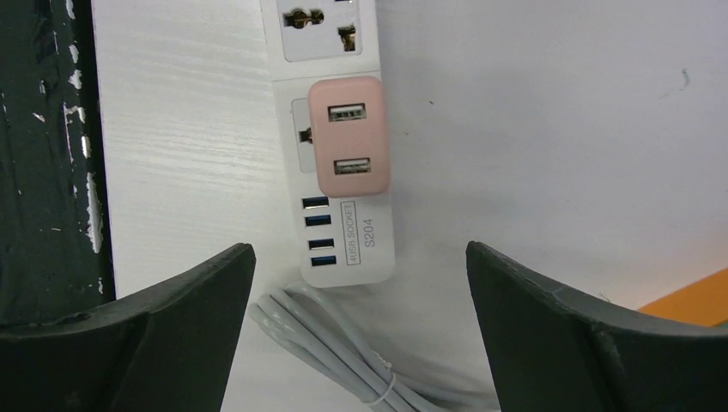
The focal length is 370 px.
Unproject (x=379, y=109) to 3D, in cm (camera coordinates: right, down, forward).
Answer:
(0.6, -3.2, 12.2)

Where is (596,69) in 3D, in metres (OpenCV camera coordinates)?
(0.123, -0.072, 0.194)

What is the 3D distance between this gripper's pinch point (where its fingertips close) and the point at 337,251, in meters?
0.039

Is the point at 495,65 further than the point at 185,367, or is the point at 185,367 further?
the point at 495,65

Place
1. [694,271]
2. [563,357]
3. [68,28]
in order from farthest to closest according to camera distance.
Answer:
[694,271], [68,28], [563,357]

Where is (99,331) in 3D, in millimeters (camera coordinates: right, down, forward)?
(-46, 22, 64)

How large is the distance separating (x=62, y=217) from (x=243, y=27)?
147 millimetres

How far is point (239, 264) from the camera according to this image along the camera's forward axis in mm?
131

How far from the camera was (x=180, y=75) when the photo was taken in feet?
0.617

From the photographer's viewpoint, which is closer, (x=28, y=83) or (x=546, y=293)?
(x=546, y=293)

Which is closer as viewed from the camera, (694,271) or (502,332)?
(502,332)

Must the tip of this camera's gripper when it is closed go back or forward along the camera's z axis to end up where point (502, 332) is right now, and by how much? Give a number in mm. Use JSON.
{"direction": "back", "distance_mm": 38}

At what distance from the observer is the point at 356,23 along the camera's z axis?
15.7 cm

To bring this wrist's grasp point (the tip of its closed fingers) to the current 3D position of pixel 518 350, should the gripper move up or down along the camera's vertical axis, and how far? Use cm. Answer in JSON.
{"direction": "down", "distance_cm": 2.2}

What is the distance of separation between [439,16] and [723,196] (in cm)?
19.8

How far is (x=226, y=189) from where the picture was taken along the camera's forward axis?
0.206 meters

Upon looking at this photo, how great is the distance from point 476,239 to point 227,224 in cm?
14.5

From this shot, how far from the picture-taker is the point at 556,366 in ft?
0.264

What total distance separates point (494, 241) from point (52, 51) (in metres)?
0.255

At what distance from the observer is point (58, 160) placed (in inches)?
7.76

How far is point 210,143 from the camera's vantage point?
0.198m

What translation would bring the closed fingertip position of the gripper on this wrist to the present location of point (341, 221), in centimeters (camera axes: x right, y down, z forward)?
(-0.9, -1.0, 3.2)

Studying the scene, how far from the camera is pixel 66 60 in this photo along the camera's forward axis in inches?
7.23

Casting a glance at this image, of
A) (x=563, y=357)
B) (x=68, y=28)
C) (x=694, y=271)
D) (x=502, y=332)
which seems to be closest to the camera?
(x=563, y=357)

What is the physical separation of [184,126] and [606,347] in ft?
0.660

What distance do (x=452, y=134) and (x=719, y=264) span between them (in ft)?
0.630

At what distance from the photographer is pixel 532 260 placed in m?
0.225
